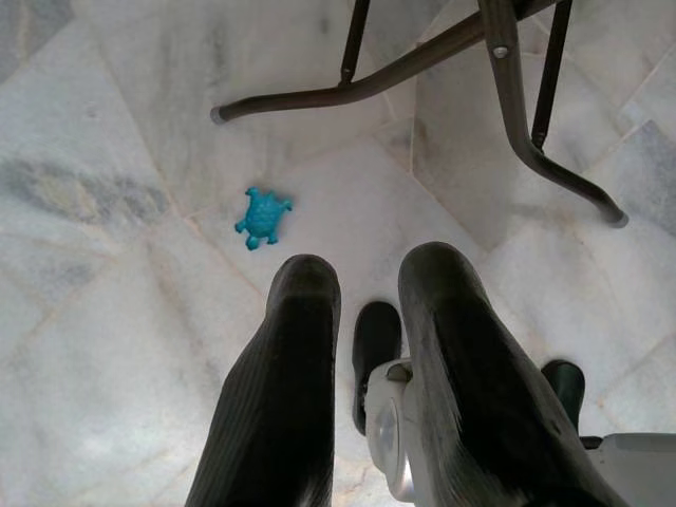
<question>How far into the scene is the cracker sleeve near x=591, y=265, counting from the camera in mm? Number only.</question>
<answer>Not in the image.</answer>
<question>What distance separates the spot at pixel x=508, y=53 from the camera in mm? Number only.</question>
<answer>323</answer>
<question>Find out if the turquoise turtle toy near x=261, y=217 is farther than 1100 millimeters from the camera
(yes/no)</question>
<answer>No.</answer>
